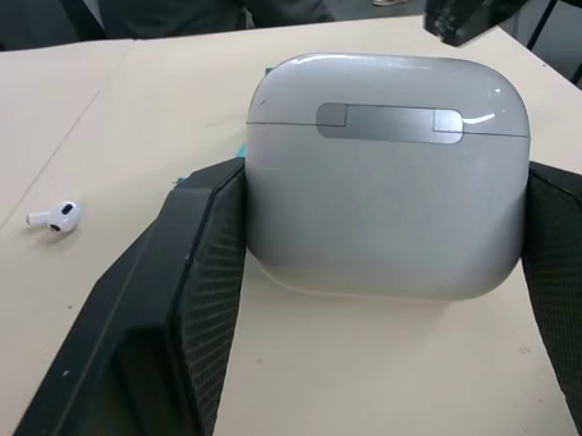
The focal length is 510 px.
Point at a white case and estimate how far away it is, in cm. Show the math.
Position in the image: (388, 174)
Edges: (246, 169), (525, 183)
Apparent size = sqrt((525 - 246)^2 + (183 - 169)^2) = 279 px
True size: about 5.0 cm
Depth = focal length * true size / apparent size = 510 * 5.0 / 279 = 9.1 cm
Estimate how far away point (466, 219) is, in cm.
8.5
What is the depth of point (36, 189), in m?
0.329
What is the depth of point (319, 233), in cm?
8.8
